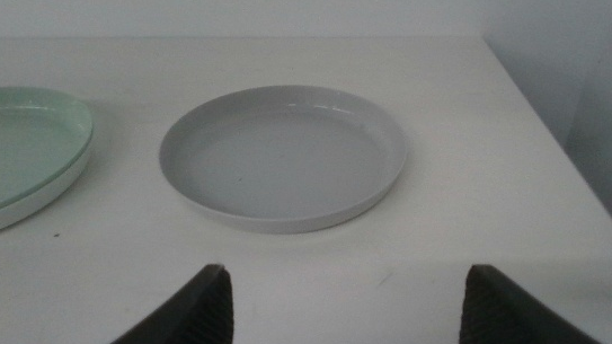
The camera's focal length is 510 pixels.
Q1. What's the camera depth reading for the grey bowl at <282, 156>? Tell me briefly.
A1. I'd estimate 0.411 m.

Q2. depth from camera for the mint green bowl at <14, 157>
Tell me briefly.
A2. It's about 0.420 m away.

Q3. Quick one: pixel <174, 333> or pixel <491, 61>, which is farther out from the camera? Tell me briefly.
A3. Pixel <491, 61> lies farther out.

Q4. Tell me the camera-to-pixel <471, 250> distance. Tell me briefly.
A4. Close to 0.324 m.

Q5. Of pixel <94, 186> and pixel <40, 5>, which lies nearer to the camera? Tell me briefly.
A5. Pixel <94, 186> is closer to the camera.

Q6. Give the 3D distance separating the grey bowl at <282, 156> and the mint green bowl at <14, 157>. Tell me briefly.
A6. The distance is about 0.215 m.

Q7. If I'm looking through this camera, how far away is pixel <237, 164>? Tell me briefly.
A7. Maybe 0.402 m.

